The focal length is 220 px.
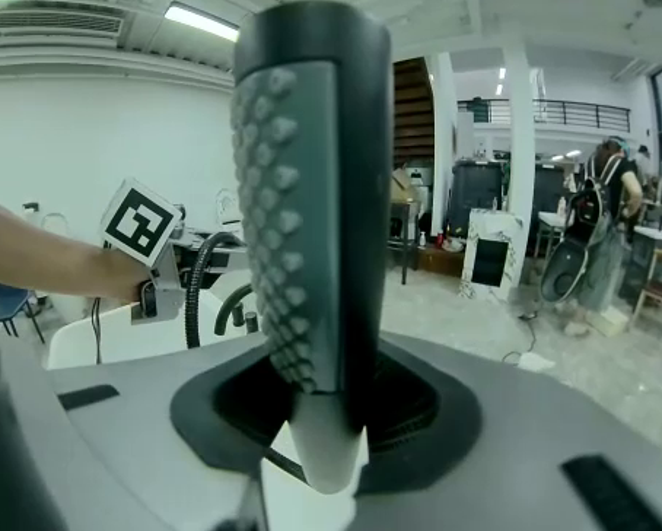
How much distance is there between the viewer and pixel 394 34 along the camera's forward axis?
1.620m

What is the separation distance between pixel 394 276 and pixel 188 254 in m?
2.419

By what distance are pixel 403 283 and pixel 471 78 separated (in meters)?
7.929

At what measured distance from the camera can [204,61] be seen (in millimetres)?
1965

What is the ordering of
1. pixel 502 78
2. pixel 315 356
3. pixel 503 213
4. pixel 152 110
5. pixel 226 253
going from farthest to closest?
pixel 502 78, pixel 152 110, pixel 503 213, pixel 226 253, pixel 315 356

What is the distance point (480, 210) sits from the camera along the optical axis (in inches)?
74.22

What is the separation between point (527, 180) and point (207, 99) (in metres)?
4.046

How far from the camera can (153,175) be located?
6.982ft

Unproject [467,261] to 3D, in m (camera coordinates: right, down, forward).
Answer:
(1.238, -0.001, 1.839)

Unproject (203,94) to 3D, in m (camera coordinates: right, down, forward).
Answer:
(-1.820, -2.332, 2.236)

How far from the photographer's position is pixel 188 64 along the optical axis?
1.649 m

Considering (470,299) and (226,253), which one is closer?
(226,253)

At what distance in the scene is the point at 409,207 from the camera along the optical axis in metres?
1.955

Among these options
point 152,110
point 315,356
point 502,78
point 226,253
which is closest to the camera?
point 315,356

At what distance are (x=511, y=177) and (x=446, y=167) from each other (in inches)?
38.05

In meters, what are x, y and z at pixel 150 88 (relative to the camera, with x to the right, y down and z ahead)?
(-2.256, -2.074, 1.687)

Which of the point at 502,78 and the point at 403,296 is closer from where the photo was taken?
the point at 403,296

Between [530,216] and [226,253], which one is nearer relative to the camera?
[226,253]

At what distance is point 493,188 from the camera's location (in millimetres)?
1997

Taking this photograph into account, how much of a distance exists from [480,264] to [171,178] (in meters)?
3.615

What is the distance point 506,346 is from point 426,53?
9.894 feet

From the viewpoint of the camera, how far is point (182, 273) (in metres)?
0.230

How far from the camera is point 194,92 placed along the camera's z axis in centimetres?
213.6
